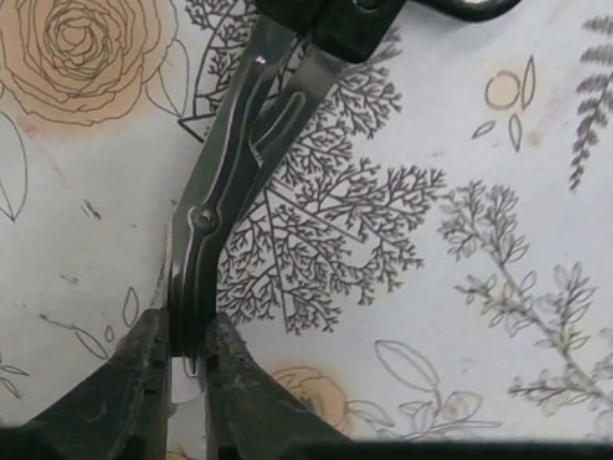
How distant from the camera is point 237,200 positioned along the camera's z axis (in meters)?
0.137

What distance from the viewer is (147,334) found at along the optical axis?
12.2 cm

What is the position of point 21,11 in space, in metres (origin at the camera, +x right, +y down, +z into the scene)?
(-0.059, -0.045, 0.123)

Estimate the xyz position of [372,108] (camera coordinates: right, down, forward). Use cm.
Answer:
(1.3, -2.6, 13.9)

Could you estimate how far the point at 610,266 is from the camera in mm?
158

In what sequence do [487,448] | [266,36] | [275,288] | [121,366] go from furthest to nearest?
[275,288]
[266,36]
[121,366]
[487,448]

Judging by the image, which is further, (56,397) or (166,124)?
(56,397)

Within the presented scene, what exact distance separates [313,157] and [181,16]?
41 millimetres

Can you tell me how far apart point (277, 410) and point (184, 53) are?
78 millimetres

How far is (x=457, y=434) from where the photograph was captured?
0.562ft

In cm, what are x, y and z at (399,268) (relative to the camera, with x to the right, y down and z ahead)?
(2.1, 0.9, 15.3)

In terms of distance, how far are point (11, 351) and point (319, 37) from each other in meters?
0.106

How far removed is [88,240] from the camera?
0.142 metres

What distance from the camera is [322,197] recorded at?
0.475ft

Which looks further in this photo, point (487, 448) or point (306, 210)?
point (306, 210)

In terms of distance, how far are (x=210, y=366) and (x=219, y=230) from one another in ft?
0.134

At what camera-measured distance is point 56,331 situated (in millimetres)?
149

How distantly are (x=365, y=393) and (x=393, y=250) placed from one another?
3.9 centimetres

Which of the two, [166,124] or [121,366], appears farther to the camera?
[166,124]

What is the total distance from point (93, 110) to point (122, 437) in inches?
3.21

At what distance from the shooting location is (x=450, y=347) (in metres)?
0.162

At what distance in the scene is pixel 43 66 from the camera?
0.128 m

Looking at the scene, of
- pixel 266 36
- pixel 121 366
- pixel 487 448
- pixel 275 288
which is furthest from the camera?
pixel 275 288
